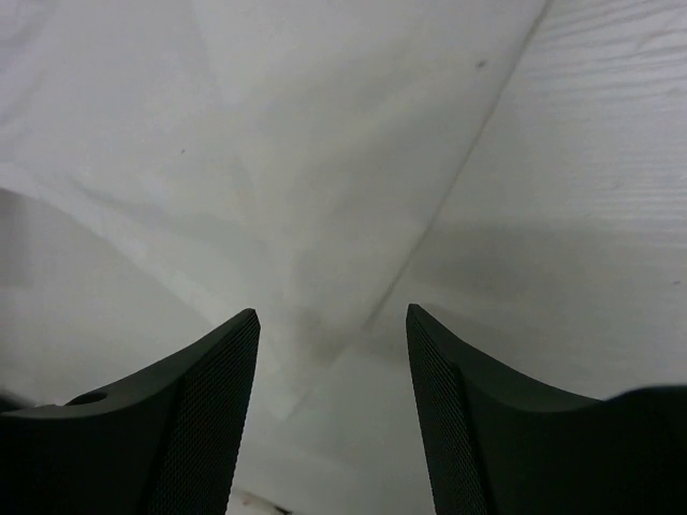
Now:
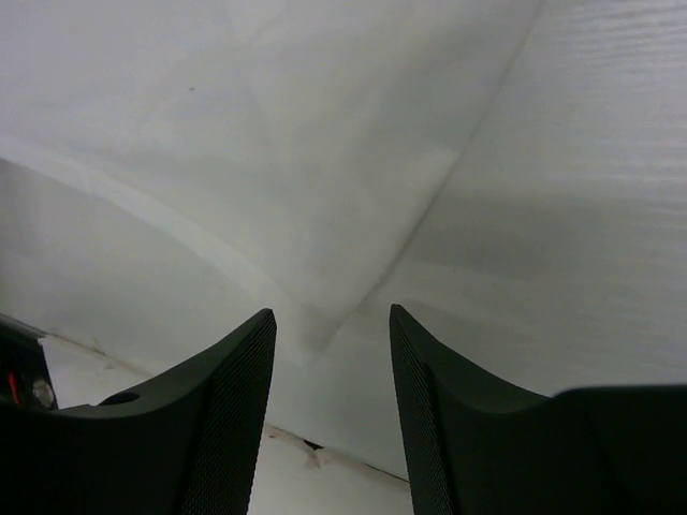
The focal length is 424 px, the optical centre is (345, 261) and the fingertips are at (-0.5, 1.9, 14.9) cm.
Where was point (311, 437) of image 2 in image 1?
[285, 502]
